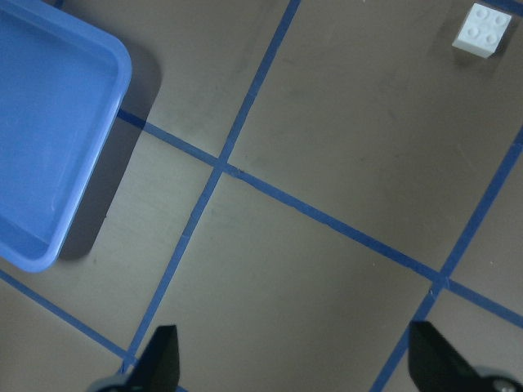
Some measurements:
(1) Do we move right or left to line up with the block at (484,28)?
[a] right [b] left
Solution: a
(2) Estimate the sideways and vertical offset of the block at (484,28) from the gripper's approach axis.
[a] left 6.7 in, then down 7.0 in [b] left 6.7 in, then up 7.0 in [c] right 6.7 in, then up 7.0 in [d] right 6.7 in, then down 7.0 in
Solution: c
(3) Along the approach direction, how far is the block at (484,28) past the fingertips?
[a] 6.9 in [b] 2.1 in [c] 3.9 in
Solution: a
